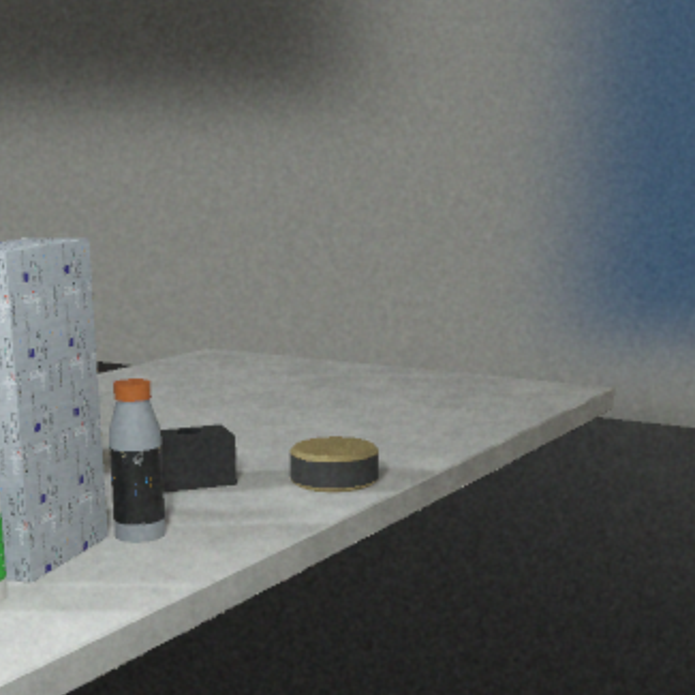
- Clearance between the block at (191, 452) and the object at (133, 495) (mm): 100 millimetres
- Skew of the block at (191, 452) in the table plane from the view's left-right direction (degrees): 22°
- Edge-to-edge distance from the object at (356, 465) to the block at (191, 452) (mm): 51 millimetres
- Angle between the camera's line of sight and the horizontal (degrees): 9°
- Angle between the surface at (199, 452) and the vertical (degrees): 0°
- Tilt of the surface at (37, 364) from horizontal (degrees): 90°
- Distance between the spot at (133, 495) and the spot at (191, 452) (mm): 159 millimetres
